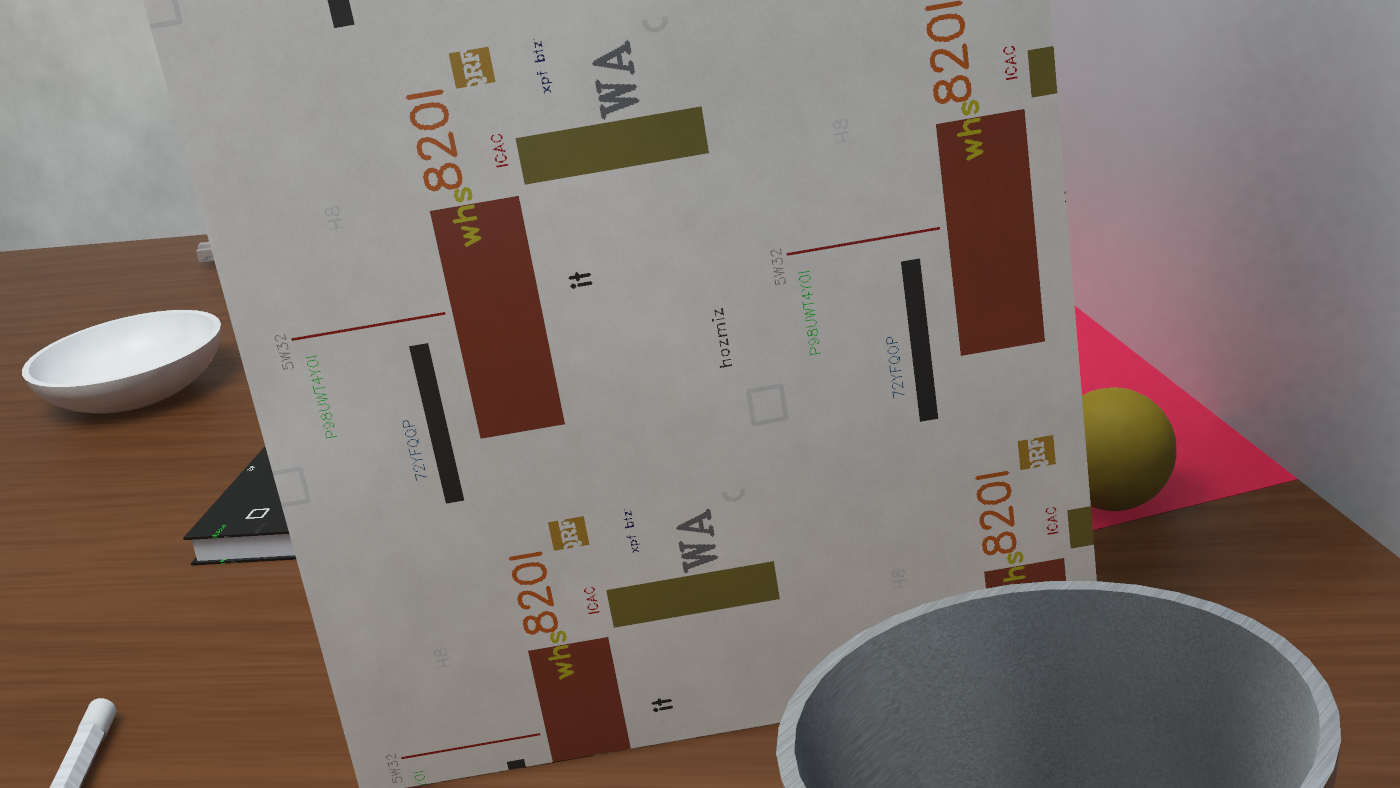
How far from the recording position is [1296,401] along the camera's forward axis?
57.8 centimetres

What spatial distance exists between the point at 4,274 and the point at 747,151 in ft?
2.467

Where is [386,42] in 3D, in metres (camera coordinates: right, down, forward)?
(-0.074, -0.083, 0.426)

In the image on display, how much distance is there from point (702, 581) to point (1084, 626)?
0.171m

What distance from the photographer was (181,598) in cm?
63.6

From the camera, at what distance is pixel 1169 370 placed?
67.4cm

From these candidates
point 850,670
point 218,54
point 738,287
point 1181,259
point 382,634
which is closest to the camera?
point 850,670

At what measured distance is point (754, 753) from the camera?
495 mm

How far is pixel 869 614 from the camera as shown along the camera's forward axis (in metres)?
0.494

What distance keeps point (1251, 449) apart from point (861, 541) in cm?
19.3

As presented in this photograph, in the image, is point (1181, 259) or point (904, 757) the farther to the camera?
point (1181, 259)

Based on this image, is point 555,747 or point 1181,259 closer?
point 555,747

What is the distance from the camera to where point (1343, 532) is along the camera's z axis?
1.817 feet

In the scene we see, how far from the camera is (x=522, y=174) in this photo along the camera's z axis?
1.445 ft

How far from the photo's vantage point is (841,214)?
450mm

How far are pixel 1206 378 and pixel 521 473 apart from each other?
0.936 ft

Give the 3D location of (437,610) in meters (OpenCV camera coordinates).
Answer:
(-0.070, 0.058, 0.484)
